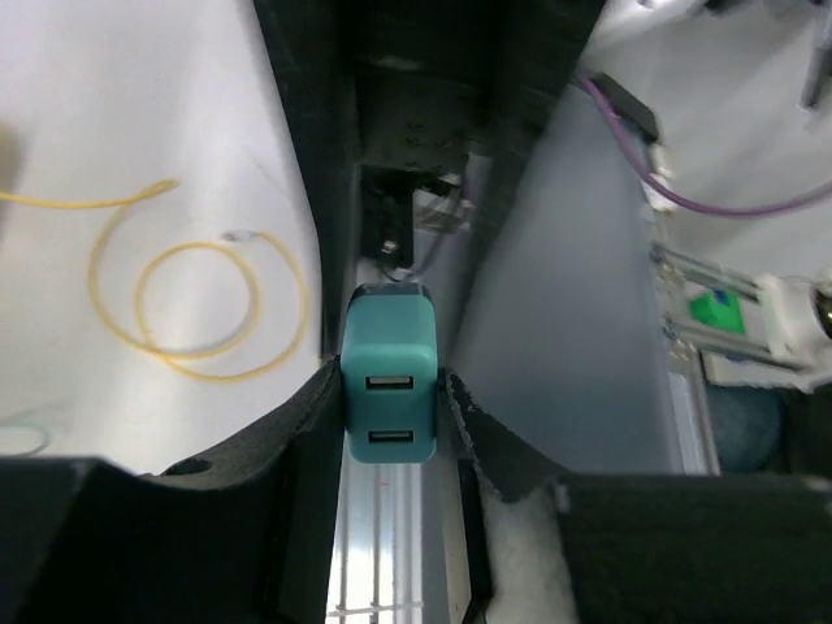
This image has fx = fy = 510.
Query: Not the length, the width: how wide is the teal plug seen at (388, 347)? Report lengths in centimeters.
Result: I'd say 2.5 cm.
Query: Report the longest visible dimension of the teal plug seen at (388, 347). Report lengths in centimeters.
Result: I make the teal plug seen at (388, 347) about 5.4 cm.
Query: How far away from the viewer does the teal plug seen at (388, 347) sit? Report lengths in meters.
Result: About 0.136 m.
